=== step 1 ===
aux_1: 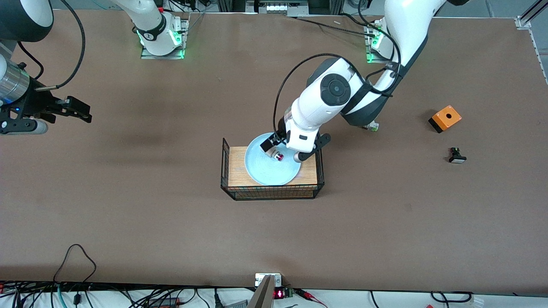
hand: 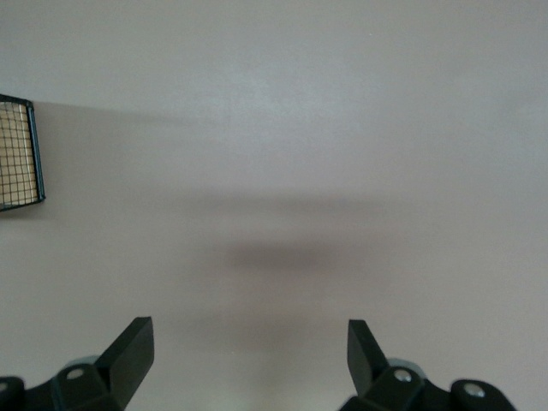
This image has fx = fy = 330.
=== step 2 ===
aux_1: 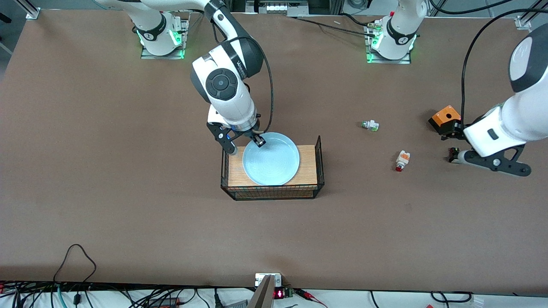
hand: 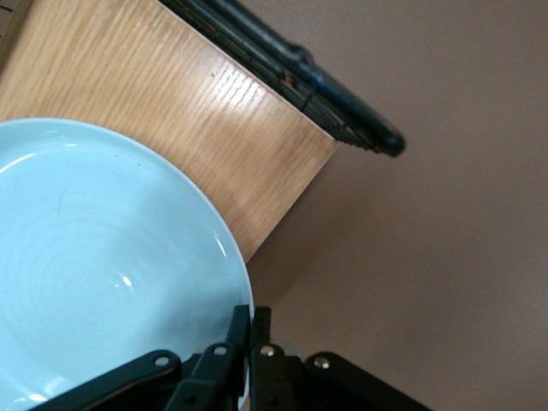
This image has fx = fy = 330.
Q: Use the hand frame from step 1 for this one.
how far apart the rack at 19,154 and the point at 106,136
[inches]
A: 5.0 inches
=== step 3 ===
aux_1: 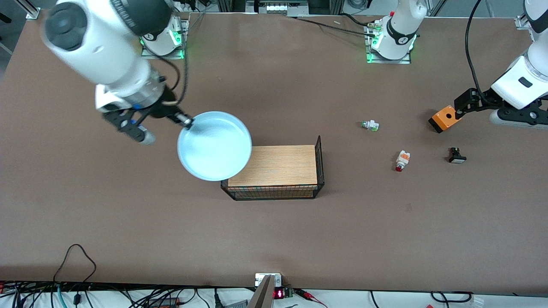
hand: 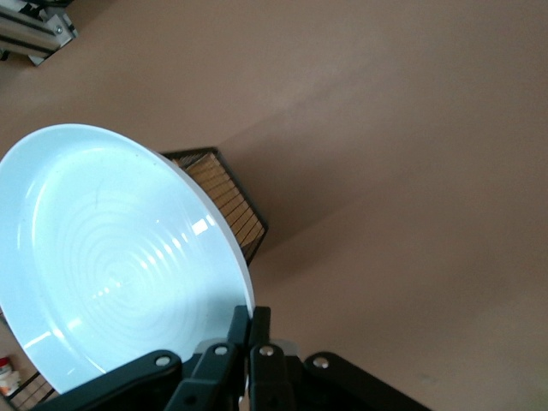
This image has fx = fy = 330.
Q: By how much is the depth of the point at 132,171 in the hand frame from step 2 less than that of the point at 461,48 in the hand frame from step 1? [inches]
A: 13.1 inches
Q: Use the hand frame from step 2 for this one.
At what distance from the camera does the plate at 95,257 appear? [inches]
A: 6.8 inches
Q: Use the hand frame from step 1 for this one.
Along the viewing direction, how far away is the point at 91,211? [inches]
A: 21.1 inches
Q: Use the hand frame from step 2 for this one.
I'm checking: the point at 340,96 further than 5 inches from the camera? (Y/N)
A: N
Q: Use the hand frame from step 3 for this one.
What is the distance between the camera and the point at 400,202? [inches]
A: 20.0 inches
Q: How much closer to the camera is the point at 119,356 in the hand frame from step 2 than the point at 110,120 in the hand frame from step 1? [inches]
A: 12.8 inches
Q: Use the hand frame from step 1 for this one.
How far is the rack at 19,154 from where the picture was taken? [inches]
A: 19.4 inches
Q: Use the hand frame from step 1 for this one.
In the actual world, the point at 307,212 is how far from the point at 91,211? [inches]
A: 13.7 inches
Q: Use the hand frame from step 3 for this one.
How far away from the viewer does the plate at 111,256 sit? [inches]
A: 7.3 inches
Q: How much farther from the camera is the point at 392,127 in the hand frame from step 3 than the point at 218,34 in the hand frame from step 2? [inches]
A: 14.4 inches
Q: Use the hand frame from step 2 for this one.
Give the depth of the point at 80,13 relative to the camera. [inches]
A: 5.7 inches
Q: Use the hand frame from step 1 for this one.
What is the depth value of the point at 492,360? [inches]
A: 23.1 inches
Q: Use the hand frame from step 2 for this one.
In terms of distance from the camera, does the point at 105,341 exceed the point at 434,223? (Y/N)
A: N
